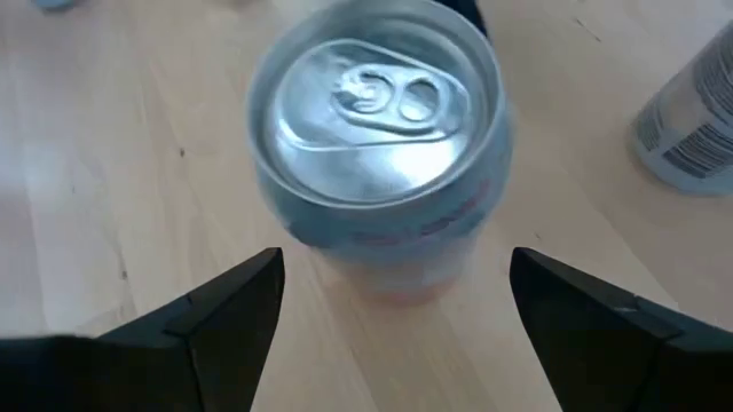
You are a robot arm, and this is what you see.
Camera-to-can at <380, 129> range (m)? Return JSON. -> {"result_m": 0.099}
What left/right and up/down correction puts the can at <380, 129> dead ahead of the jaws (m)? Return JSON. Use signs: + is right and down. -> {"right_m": -0.006, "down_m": -0.039}
